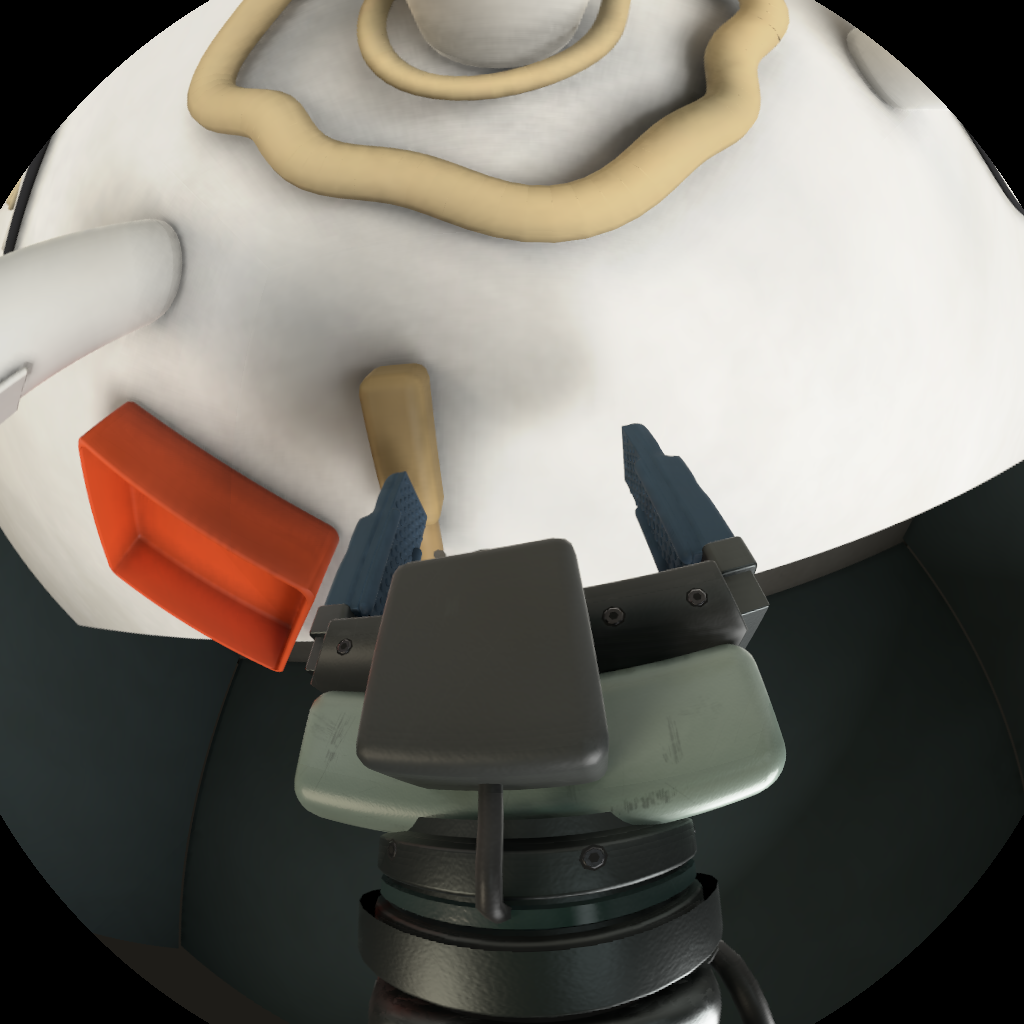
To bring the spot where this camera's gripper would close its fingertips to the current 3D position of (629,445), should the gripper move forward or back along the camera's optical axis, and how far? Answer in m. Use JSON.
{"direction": "back", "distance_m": 0.023}

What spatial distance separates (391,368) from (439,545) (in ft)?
0.370

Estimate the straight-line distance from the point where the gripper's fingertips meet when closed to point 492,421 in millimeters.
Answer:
48

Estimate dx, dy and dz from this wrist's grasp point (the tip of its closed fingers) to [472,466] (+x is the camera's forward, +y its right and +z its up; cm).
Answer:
(5.1, -2.5, 1.0)

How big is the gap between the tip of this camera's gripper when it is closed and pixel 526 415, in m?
0.047

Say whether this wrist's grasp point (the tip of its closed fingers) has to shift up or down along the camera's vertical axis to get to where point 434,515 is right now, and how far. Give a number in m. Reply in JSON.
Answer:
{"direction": "down", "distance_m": 0.019}

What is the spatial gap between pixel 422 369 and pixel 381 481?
61mm

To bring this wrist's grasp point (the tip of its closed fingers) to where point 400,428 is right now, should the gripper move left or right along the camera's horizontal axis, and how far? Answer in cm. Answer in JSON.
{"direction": "left", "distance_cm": 5.4}

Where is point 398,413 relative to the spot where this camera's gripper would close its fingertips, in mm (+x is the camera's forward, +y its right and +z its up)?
(-4, -54, 28)

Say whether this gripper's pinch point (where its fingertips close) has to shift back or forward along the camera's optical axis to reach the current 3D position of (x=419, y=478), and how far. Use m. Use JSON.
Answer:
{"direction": "forward", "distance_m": 0.020}

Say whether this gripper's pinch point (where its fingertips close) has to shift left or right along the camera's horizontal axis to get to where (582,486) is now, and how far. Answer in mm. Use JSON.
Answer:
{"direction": "right", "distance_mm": 41}

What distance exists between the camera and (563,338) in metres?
0.161

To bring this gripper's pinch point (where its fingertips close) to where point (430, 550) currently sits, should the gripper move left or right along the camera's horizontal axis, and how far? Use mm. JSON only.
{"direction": "left", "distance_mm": 53}

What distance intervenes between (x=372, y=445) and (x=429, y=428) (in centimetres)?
3.0

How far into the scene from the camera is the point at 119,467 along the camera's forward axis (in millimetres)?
127

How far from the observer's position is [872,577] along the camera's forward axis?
136.1cm

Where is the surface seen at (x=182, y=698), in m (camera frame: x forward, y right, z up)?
(1.355, -2.085, -1.180)

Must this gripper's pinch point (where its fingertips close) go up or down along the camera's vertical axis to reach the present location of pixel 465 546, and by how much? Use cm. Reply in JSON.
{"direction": "down", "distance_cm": 4.1}

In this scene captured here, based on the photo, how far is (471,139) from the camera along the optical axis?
9.6 centimetres

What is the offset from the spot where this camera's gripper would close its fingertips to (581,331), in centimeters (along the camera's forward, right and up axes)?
(0.1, 3.2, 7.2)
